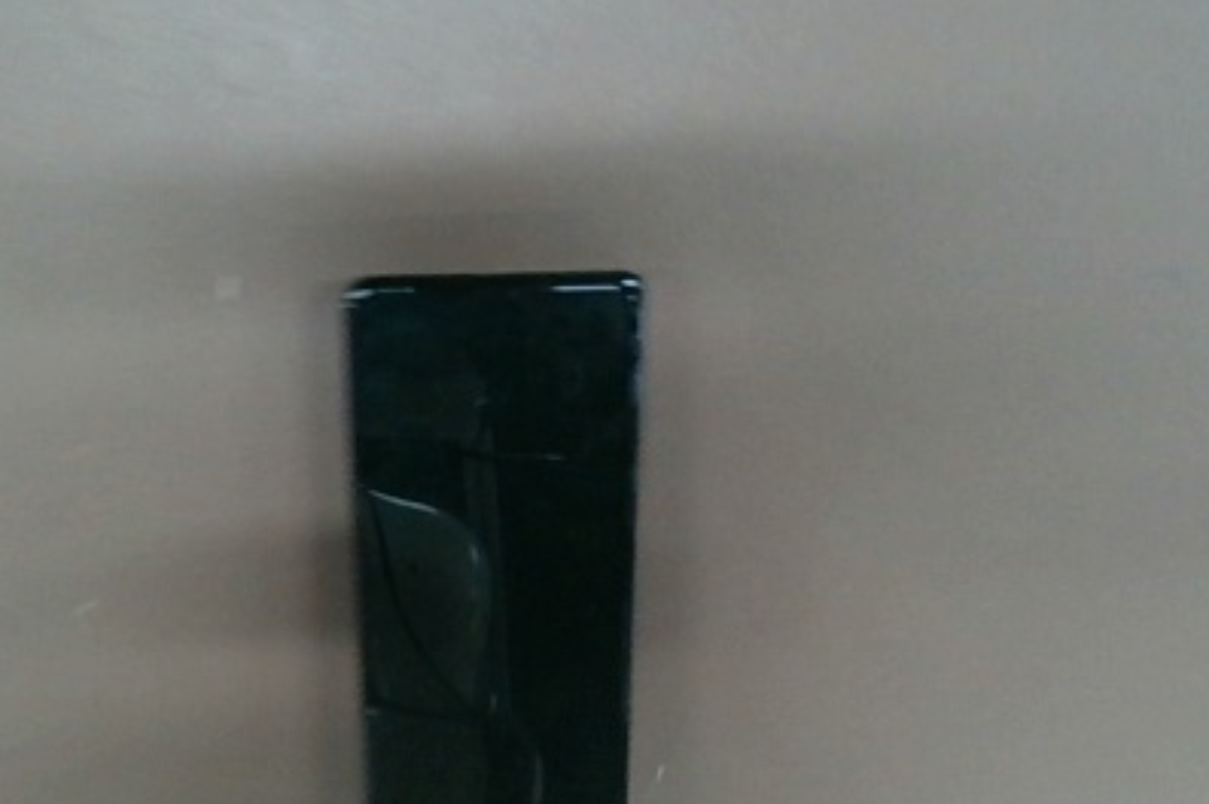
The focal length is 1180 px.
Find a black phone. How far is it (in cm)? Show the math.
Position in the image: (494, 382)
Edges: (356, 563), (630, 558)
Apparent size = sqrt((630 - 356)^2 + (563 - 558)^2) = 274 px
True size ≈ 6.9 cm
Depth = focal length * true size / apparent size = 1180 * 6.9 / 274 = 29.7 cm
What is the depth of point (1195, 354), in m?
0.294
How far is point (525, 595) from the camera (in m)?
0.298
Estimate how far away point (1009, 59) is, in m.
0.270
